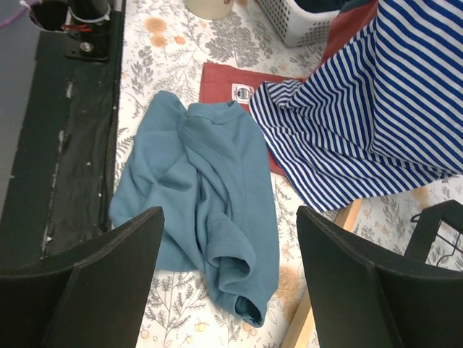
30 cm forward along the gripper axis — would that still leave it short of the teal fabric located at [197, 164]?

no

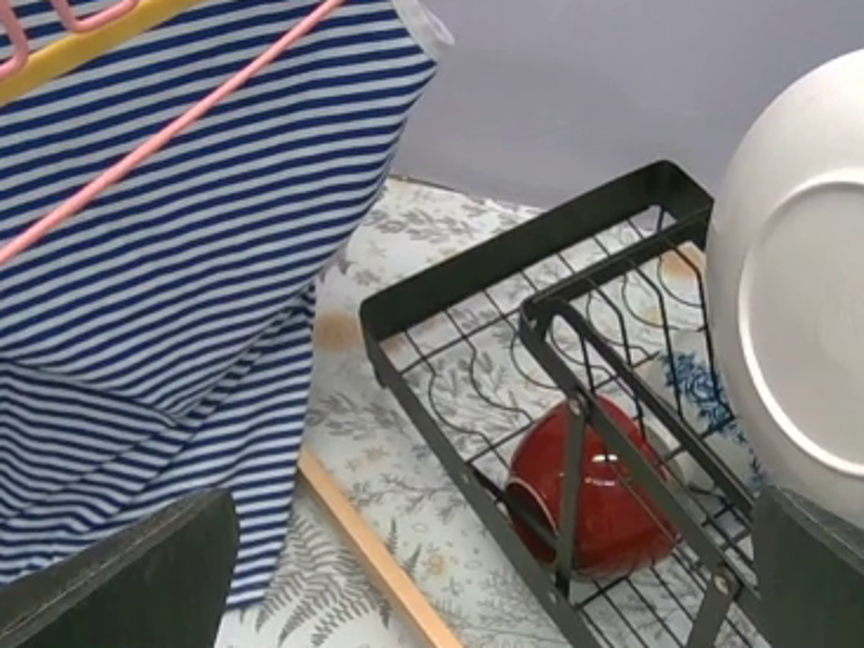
40 cm forward along the gripper axis — would that still leave it short of the black rack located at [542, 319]?

no

